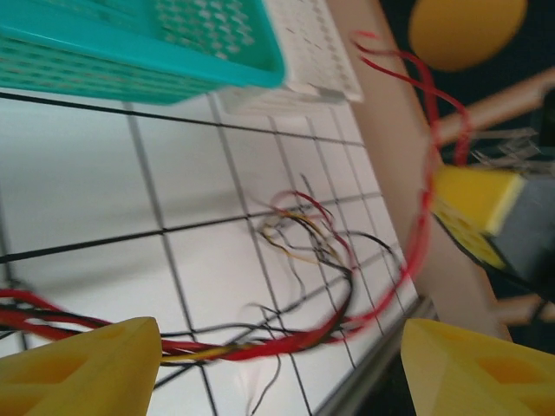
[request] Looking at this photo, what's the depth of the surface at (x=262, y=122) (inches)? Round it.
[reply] 16
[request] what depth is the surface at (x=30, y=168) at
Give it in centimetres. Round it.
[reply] 21
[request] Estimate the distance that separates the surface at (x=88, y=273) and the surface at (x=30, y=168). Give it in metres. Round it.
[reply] 0.07
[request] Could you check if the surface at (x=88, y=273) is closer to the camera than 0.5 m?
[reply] yes
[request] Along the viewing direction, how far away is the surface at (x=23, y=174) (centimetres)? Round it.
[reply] 20
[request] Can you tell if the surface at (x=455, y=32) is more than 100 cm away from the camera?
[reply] no
